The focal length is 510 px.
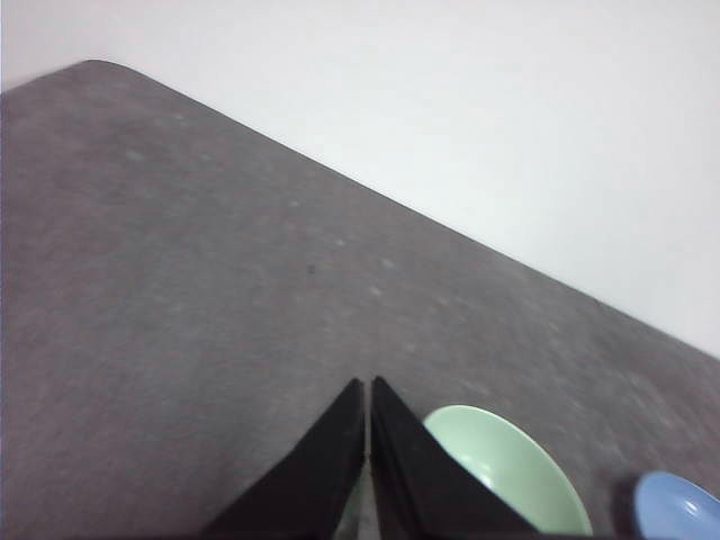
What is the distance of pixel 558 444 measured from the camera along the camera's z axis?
0.504m

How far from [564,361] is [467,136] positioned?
1.082ft

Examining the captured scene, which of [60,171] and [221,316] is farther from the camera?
[60,171]

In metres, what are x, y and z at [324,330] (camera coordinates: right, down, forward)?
(-0.040, 0.054, 0.460)

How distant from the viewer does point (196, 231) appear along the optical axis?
479 mm

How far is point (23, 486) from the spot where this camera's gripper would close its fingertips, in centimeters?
22.8

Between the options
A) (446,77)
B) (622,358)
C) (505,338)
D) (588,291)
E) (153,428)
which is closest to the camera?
(153,428)

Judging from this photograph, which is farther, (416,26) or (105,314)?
(416,26)

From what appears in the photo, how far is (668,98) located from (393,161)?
1.234 feet

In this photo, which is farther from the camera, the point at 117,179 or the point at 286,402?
the point at 117,179

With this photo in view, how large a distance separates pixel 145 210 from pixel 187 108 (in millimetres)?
264

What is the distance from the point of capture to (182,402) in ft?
1.091

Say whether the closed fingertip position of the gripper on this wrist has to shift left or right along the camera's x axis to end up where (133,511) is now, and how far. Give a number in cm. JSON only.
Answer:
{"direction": "left", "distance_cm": 12.4}

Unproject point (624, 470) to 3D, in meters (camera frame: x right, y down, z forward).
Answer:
(0.263, 0.205, 0.526)

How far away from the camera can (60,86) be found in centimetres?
55.9

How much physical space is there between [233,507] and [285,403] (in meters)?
0.310

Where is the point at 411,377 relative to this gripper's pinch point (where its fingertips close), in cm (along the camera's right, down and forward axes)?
(3.8, 6.9, 34.6)

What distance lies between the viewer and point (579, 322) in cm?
77.0

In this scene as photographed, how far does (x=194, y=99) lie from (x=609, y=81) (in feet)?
1.818

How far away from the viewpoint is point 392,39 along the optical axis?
650 millimetres

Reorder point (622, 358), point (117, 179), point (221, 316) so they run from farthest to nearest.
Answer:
point (622, 358)
point (117, 179)
point (221, 316)

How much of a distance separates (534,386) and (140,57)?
0.636m

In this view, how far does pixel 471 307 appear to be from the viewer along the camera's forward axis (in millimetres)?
635

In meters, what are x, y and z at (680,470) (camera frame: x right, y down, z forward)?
(0.354, 0.227, 0.582)

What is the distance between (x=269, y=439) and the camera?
34.4cm

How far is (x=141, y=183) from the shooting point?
0.495 meters

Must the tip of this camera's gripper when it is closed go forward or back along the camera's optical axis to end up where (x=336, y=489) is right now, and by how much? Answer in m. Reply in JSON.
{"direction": "back", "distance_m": 0.043}
